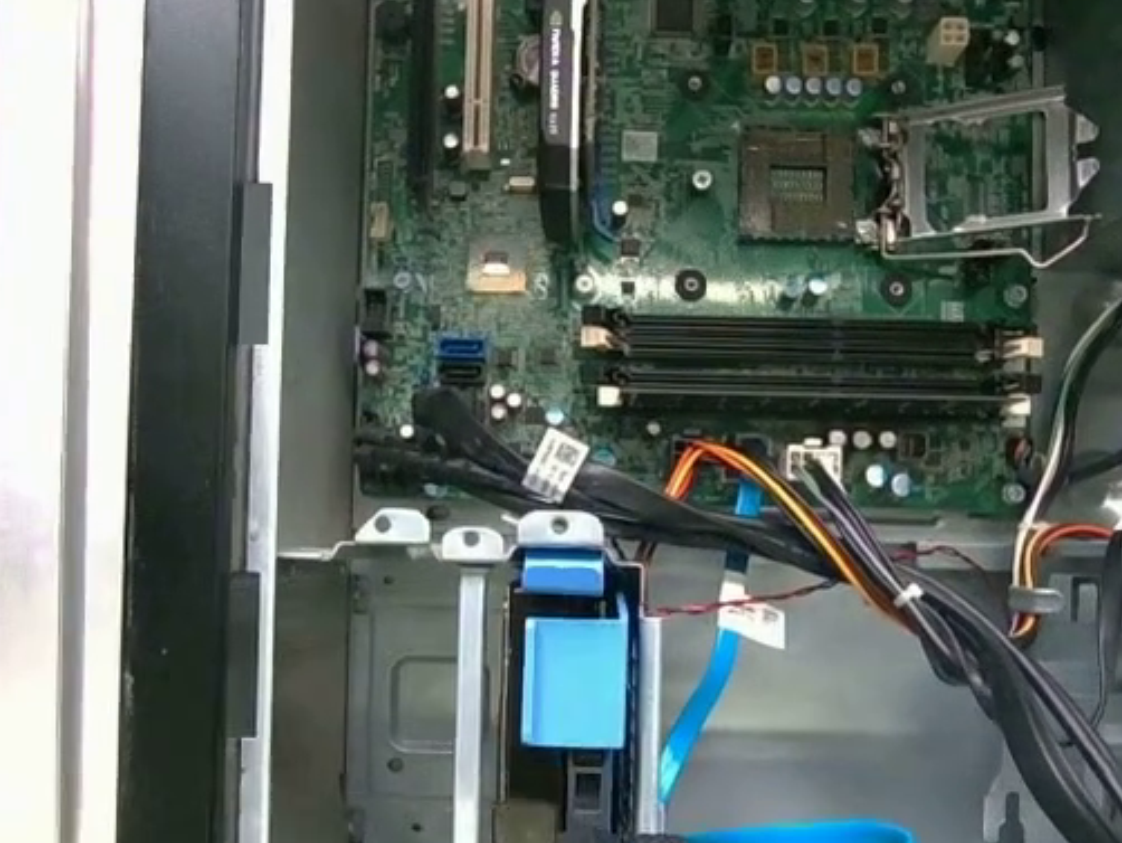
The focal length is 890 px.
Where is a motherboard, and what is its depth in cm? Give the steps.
Position in the image: (635, 244)
Edges: (365, 238), (1013, 251)
Size in pixels = sqrt((1013 - 365)**2 + (251 - 238)**2) = 648 px
True size ~ 22.8 cm
Depth = focal length * true size / size in pixels = 890 * 22.8 / 648 = 31.3 cm
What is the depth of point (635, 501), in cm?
25.5
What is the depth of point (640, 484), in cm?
25.3
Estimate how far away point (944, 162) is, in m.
0.320
